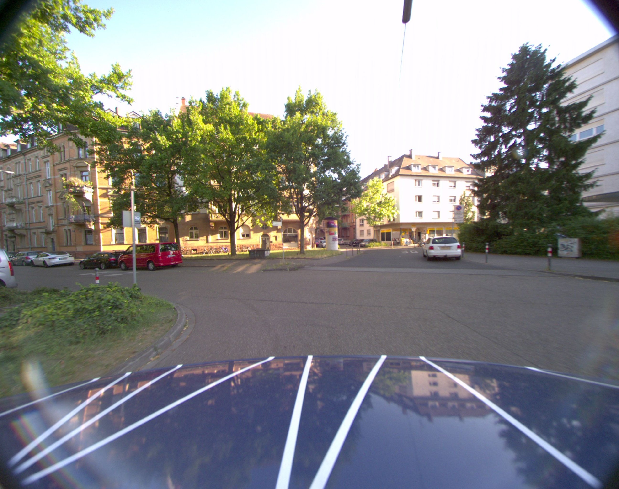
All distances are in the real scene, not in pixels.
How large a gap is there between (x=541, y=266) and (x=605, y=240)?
503 centimetres

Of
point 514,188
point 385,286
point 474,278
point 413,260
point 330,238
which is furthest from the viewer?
point 330,238

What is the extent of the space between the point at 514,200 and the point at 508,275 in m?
9.65

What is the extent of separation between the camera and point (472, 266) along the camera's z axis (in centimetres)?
1026

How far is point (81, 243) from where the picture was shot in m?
27.9

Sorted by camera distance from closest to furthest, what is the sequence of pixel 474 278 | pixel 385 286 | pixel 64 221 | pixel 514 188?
pixel 385 286
pixel 474 278
pixel 514 188
pixel 64 221

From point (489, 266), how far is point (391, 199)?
90.0 feet

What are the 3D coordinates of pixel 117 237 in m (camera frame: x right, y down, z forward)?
(-25.25, -1.22, 28.39)

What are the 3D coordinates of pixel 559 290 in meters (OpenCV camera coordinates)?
(6.93, 1.21, 6.05)

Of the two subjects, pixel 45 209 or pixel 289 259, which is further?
pixel 45 209

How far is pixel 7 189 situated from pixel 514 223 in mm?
65388

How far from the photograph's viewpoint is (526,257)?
12.9m

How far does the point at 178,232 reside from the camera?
2966 cm

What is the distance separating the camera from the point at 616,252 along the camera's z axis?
11.0 meters

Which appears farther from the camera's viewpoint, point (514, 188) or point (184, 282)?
point (514, 188)

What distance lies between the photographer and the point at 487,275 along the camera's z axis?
8.78 m

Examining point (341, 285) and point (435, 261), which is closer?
point (341, 285)

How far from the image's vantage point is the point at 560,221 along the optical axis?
12820 mm

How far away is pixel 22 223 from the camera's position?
32.1m

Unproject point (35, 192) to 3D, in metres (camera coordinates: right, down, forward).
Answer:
(-39.88, -7.90, 31.47)

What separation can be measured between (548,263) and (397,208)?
29347mm

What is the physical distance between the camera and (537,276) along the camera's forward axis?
8068 mm

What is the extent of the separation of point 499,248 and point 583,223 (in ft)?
14.0
